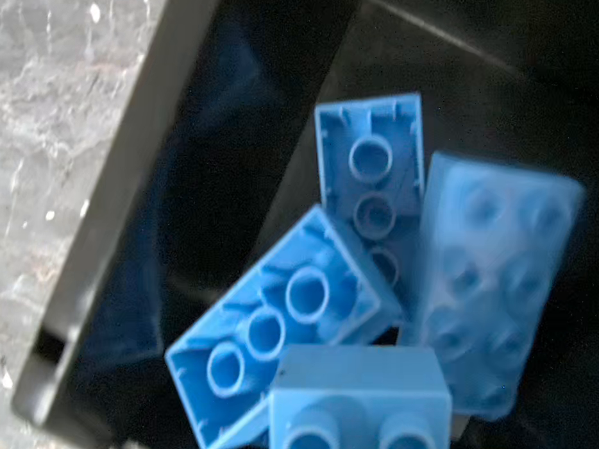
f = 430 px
Q1. After rotating the image 180 degrees, would the blue brick at (500,215) be shown lower than the blue lego at (363,400)?
(A) yes
(B) no
A1. (A) yes

Q2. If you slide a card upward over the picture from the bottom, which of the blue lego at (363,400) or the blue brick at (500,215) disappears sooner?
(A) the blue brick
(B) the blue lego
A2. (B) the blue lego

Q3. Interpolating halfway from the blue brick at (500,215) toward the blue lego at (363,400), is the new point to the right or left of where you started?
(A) right
(B) left
A3. (B) left

Q4. To separate the blue brick at (500,215) from the blue lego at (363,400) by inserting the gripper between them, on which side of the blue lego at (363,400) does it enter in the image, right or left?
(A) left
(B) right
A4. (B) right

